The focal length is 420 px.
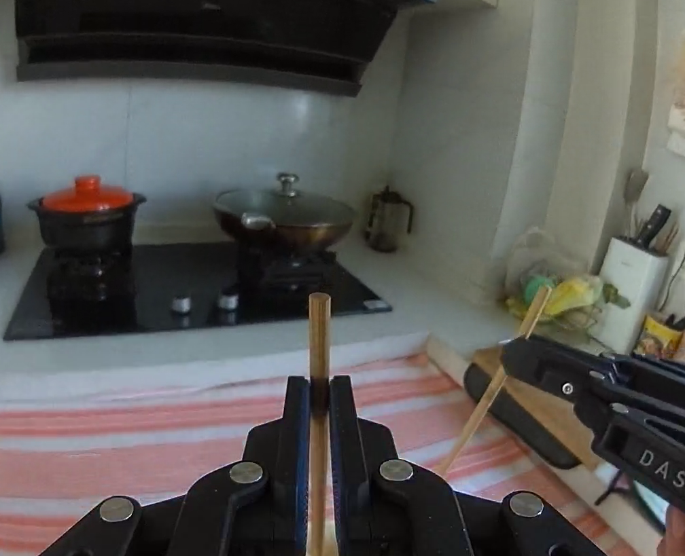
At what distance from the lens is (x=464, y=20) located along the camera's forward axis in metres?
0.93

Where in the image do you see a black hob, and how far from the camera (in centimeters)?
(196, 294), 79.0 centimeters

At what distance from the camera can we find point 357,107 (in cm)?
118.0

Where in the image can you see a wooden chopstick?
(318, 335)

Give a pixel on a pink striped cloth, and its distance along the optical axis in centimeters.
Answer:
(80,444), 45.2 centimeters

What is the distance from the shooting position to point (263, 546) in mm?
66

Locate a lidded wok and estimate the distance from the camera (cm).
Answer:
[284, 220], 79.2 cm

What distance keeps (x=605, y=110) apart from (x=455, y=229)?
1.661 feet

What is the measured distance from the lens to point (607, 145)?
820mm

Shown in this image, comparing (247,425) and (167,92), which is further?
(167,92)

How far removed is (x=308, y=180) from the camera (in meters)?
1.20

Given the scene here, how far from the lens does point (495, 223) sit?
939 millimetres

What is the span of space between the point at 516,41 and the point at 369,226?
699 millimetres

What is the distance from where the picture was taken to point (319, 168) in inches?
47.42

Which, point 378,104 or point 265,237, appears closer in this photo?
point 265,237

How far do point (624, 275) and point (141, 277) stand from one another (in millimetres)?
1082

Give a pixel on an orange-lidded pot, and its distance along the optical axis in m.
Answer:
(88, 216), 0.650 m

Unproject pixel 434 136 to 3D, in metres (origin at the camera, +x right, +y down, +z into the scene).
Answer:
(0.258, -0.390, 1.099)

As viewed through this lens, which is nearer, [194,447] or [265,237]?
[194,447]

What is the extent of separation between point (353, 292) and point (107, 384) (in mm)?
551

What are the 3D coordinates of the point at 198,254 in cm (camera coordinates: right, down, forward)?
(-35.0, -5.8, 97.7)

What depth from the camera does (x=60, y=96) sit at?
0.79 metres
